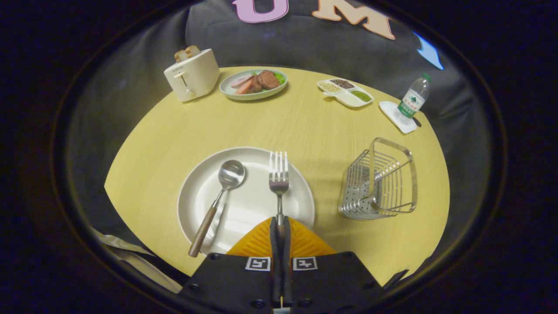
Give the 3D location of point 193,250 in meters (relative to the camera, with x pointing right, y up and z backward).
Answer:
(-0.121, -0.138, -0.130)

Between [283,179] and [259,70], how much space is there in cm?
46.8

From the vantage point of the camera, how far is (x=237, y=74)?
15.16 inches

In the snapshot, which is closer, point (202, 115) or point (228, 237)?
point (228, 237)

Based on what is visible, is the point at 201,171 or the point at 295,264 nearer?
the point at 295,264

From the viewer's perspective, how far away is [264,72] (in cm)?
37.4

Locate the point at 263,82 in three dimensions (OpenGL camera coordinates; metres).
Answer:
(-0.052, 0.258, -0.341)

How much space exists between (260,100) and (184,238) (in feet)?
1.320

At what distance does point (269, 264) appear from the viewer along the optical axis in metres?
0.060

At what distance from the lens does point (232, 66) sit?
56.3 centimetres

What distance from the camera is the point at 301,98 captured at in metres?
0.353

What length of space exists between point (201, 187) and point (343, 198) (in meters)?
0.237

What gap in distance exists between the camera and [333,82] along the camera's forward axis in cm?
39.3

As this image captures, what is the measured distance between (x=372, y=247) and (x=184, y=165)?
0.415 metres

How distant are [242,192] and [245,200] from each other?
0.016 meters

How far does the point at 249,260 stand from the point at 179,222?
179 millimetres

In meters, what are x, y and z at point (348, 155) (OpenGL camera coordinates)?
(0.136, 0.016, -0.270)

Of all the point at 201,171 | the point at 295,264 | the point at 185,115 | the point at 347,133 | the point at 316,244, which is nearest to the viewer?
the point at 295,264

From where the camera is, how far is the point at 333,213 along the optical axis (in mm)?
212

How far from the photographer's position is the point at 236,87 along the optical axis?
0.374m

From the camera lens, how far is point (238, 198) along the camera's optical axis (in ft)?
0.714

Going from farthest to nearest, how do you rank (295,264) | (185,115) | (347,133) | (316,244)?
(185,115), (347,133), (316,244), (295,264)

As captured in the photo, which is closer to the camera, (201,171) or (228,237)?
(228,237)
